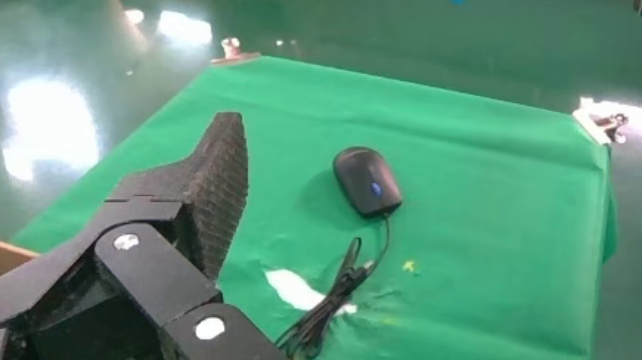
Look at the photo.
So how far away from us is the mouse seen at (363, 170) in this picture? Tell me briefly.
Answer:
Approximately 74.1 centimetres.
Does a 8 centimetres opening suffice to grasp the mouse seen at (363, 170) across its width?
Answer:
Yes.
